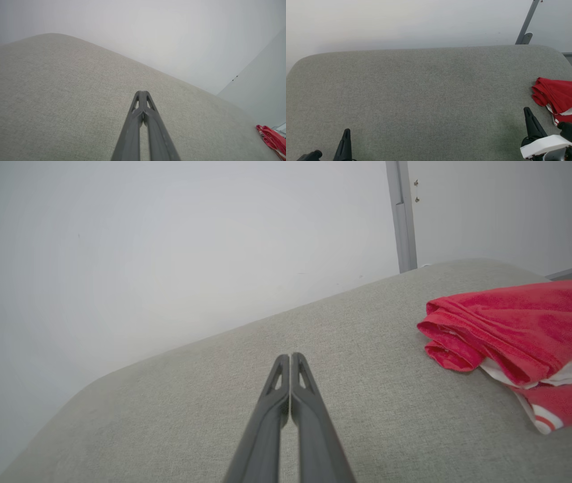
farther target (the garment at (501, 326), the spot at (149, 199)) ... The spot at (149, 199).
distance from the garment at (501, 326) to the spot at (396, 395) ... 10.8 cm.
estimated 3D distance, the spot at (217, 389) to the spot at (330, 281) ... 42.5 cm.
measured distance the spot at (149, 199) to the spot at (193, 221) ... 10.5 cm.
farther from camera (the spot at (392, 354) vs the spot at (251, 378)) ... The spot at (251, 378).
camera depth of the spot at (193, 221) ... 53.4 cm.
the spot at (396, 395) z distance from camera ... 21.8 cm.
the spot at (217, 389) distance from viewpoint ... 32.9 cm.
